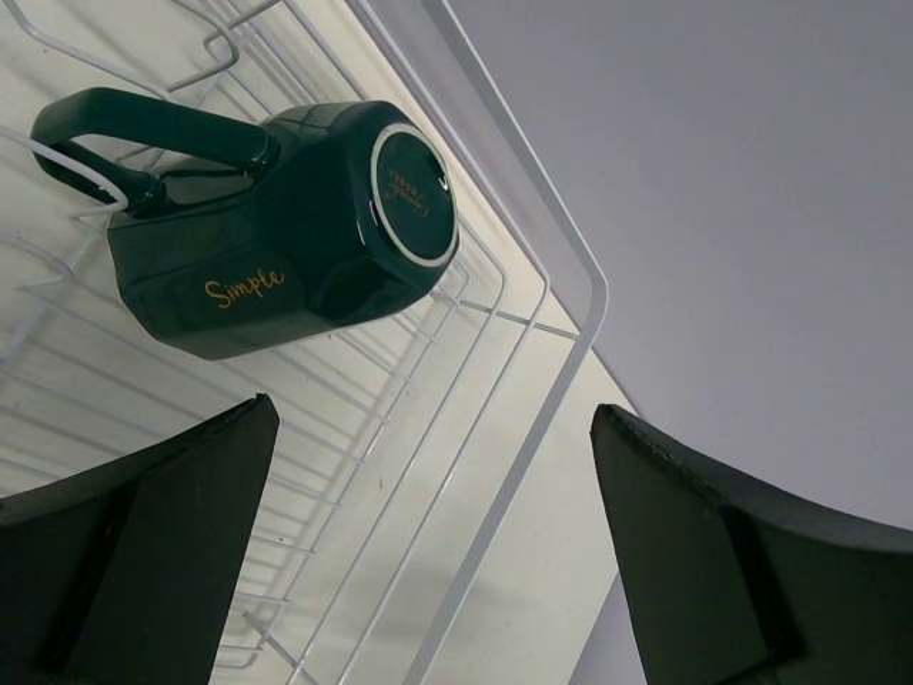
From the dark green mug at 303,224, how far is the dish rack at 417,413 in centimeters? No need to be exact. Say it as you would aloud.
Twenty-five centimetres.
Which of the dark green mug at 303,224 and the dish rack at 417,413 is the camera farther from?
The dish rack.
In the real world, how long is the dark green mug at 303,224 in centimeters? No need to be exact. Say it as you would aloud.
Twelve centimetres.
